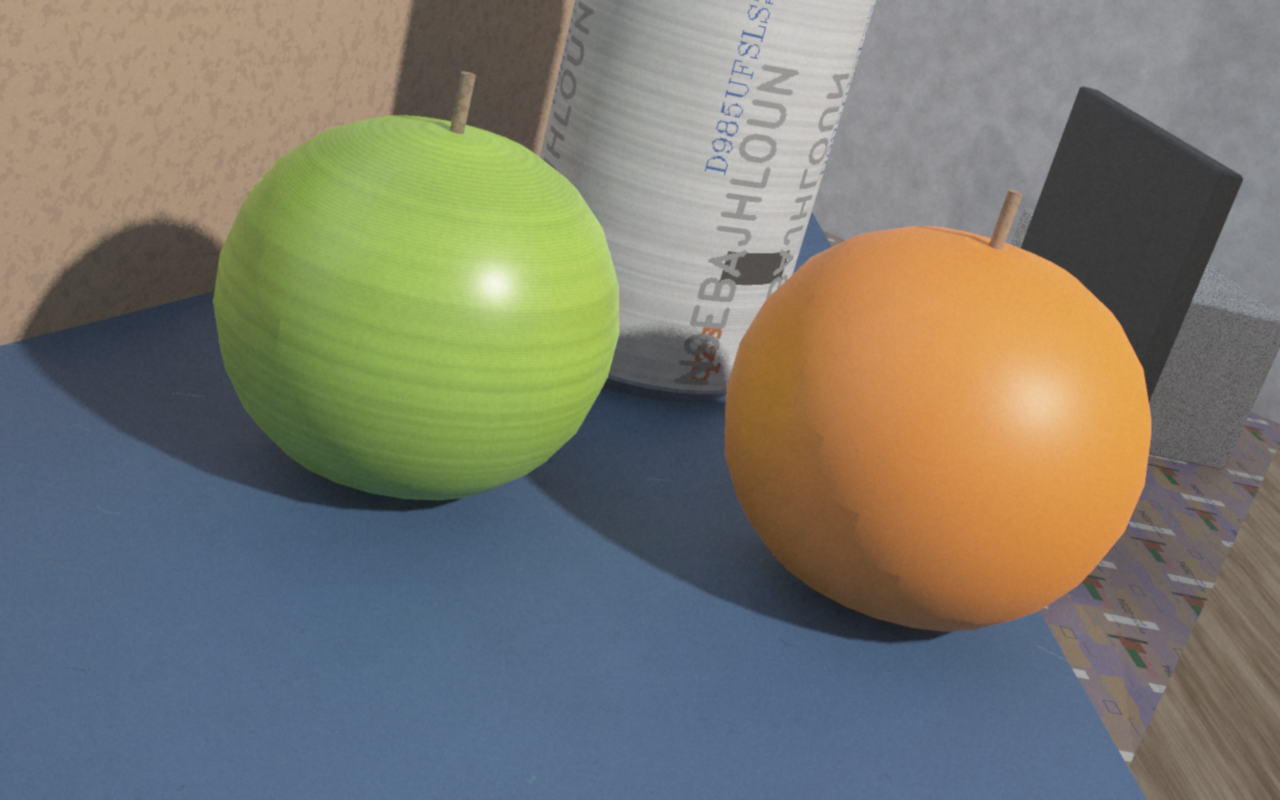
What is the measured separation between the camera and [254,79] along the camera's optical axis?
312 millimetres

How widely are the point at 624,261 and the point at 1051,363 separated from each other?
0.115m

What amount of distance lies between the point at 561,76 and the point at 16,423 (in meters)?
0.141

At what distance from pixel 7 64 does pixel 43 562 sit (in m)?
0.094

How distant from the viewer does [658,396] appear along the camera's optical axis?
1.092ft

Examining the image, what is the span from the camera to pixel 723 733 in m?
0.219

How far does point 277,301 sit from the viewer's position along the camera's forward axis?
228 mm

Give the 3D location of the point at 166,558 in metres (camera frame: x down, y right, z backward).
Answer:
(0.025, -0.074, -0.225)

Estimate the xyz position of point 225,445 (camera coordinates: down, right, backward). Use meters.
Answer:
(0.008, -0.076, -0.263)

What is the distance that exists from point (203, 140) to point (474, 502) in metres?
0.104

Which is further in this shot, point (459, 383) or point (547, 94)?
point (547, 94)

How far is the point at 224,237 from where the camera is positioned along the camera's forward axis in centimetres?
32.3

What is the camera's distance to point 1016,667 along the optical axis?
10.26 inches

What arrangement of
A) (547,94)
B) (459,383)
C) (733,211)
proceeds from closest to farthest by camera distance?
(459,383), (733,211), (547,94)

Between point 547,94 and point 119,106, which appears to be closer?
point 119,106

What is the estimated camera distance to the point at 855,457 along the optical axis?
23.0cm

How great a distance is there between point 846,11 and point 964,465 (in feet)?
0.404

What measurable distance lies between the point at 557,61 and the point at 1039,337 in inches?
9.26

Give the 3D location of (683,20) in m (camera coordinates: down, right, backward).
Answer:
(-0.079, 0.009, -0.297)

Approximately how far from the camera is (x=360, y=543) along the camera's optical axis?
24.3 centimetres

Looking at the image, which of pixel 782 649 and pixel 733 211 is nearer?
pixel 782 649

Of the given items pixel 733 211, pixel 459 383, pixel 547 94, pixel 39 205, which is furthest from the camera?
pixel 547 94

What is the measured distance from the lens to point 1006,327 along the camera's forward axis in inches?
9.01
